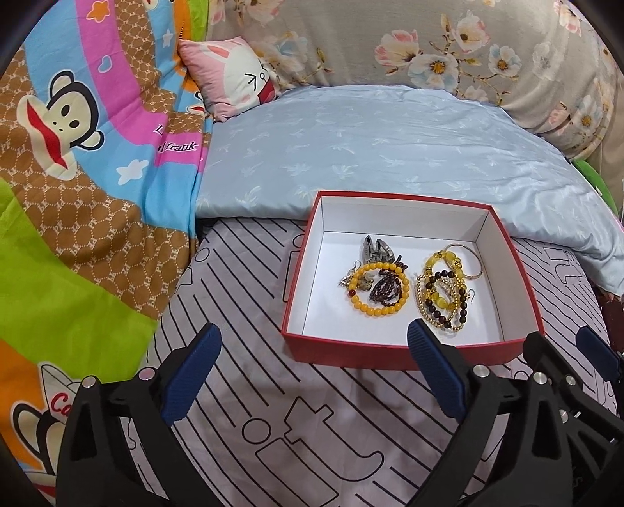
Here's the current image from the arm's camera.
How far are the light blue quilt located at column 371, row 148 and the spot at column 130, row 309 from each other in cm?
48.9 centimetres.
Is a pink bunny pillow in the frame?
Yes.
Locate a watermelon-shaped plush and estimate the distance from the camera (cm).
I can't see the watermelon-shaped plush here.
